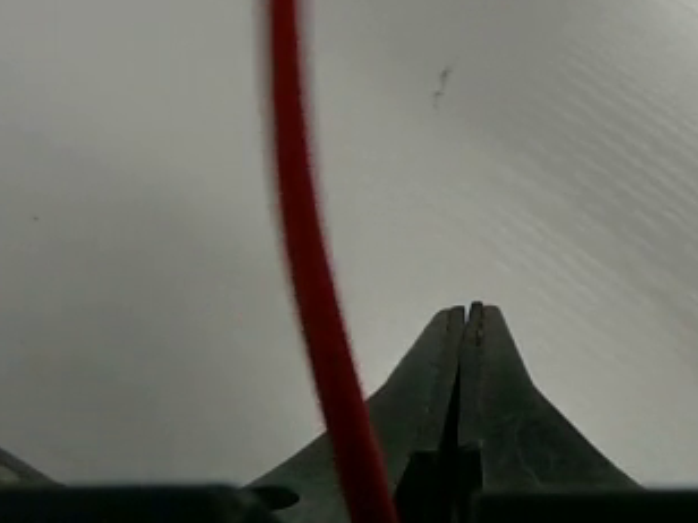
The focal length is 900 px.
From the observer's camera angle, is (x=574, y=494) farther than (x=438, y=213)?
No

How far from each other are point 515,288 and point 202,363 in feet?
0.35

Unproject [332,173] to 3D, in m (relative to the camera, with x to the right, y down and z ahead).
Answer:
(-0.005, -0.028, 0.289)

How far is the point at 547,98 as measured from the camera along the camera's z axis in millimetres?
273

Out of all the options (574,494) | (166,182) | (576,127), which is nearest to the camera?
(574,494)

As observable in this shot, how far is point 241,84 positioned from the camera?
287 millimetres

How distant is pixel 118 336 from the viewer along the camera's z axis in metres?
0.31

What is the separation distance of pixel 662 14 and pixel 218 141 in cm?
14.5

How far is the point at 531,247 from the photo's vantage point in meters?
0.28

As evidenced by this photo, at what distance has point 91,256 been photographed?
306mm

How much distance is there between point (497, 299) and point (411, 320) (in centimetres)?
2.9

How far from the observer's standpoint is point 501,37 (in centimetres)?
27.2

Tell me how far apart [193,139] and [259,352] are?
7.2 centimetres

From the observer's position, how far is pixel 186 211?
298mm

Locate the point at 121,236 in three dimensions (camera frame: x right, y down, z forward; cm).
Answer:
(-7.2, -0.8, 30.3)

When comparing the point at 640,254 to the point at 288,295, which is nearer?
the point at 640,254

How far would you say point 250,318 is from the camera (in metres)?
0.30

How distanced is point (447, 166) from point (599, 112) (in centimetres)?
5.1

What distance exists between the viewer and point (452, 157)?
282 millimetres

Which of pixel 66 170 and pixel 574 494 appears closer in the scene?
pixel 574 494

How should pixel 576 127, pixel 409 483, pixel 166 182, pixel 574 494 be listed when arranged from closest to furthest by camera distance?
pixel 574 494, pixel 409 483, pixel 576 127, pixel 166 182

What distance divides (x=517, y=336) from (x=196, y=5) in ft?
0.48

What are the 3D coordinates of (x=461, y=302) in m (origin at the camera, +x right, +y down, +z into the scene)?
(0.036, 0.013, 0.290)
